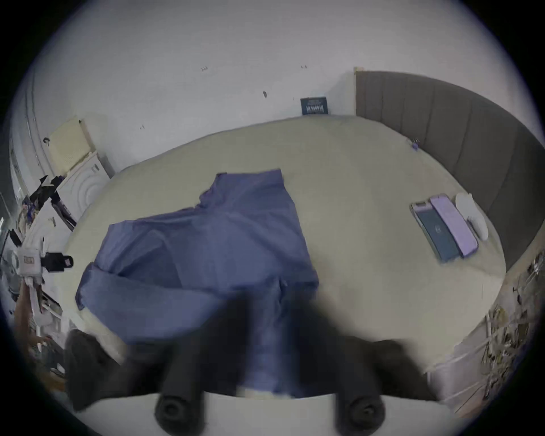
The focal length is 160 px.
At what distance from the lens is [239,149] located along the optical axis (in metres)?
0.679

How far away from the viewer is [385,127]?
1.965ft

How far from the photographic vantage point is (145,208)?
46.5 centimetres

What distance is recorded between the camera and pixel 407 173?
0.375 metres

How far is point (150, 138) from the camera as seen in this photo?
0.929m

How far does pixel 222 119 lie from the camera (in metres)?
0.913

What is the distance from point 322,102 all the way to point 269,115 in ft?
1.196

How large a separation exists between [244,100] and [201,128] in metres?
0.355

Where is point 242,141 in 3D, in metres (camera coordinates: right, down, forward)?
(-0.151, -0.387, 0.747)

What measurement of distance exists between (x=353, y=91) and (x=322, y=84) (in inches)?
8.79

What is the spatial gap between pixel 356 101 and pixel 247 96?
2.339ft

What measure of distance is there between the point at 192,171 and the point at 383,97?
3.188 feet

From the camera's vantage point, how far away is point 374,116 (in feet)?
2.108

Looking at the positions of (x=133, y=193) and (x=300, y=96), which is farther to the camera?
(x=300, y=96)

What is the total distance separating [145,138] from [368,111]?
1583 millimetres

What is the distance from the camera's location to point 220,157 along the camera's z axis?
651 millimetres

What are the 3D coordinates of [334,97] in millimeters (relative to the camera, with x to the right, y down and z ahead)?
(411, -798, 823)

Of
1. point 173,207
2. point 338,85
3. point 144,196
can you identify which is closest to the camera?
point 173,207

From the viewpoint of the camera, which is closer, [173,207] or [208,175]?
[173,207]

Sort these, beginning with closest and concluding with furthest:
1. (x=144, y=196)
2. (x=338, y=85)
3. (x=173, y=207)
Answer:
(x=173, y=207), (x=144, y=196), (x=338, y=85)

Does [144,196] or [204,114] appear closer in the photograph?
[144,196]

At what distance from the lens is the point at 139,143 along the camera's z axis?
93.4cm

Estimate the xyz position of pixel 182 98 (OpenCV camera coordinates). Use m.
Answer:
(-0.602, -0.808, 0.774)
